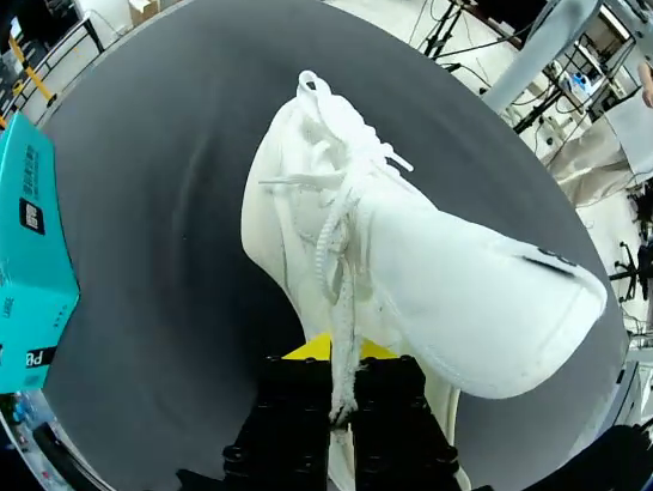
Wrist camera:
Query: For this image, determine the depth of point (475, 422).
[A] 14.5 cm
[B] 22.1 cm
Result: B
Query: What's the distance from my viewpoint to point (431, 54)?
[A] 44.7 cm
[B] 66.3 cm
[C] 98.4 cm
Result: C
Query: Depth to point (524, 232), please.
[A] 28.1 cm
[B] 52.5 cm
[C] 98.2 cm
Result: A
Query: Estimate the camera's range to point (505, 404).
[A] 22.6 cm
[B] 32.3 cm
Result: A
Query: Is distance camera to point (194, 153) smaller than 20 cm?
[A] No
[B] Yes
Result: A
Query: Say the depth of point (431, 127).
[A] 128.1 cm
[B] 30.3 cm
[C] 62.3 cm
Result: B
